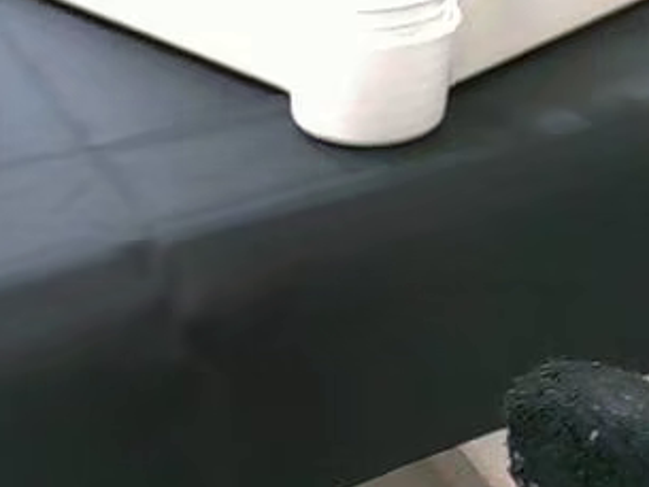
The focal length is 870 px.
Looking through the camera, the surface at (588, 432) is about 8.9 centimeters away.
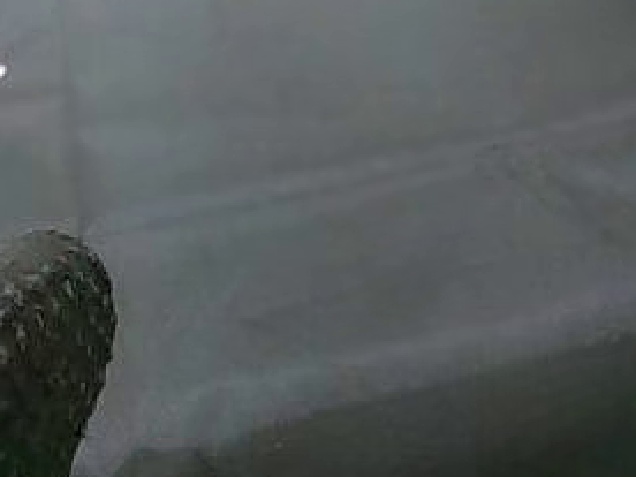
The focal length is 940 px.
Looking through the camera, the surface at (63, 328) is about 8.7 centimeters away.
